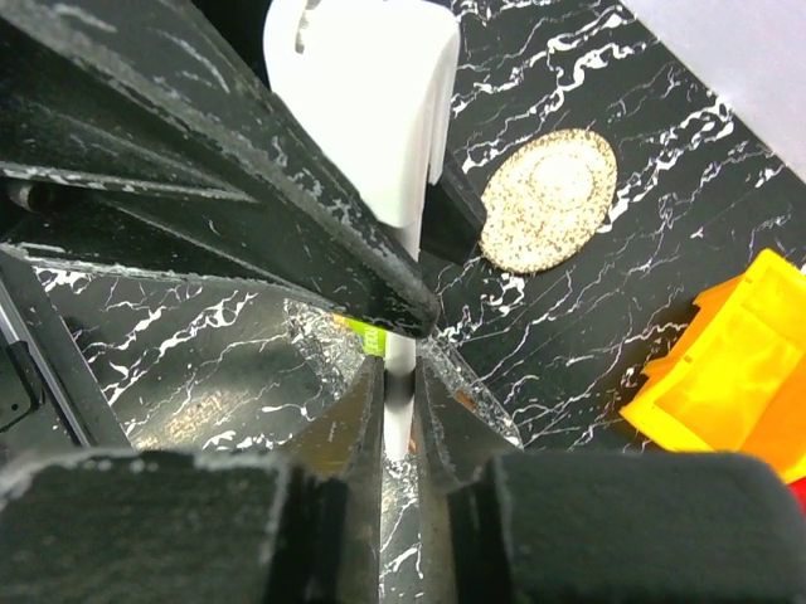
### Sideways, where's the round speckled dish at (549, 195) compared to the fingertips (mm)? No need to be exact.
Right: 148 millimetres

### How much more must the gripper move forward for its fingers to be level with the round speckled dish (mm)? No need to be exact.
Approximately 331 millimetres

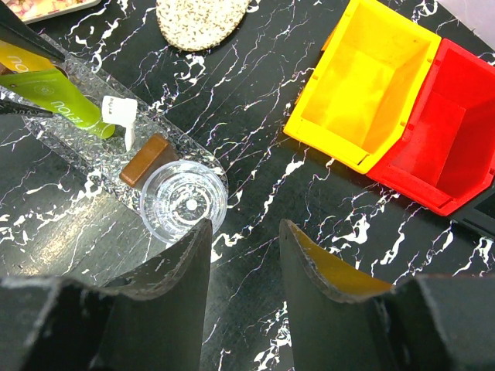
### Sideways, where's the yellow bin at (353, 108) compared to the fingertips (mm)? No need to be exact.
Right: 146 millimetres

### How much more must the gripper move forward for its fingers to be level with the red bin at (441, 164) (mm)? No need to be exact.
Approximately 219 millimetres

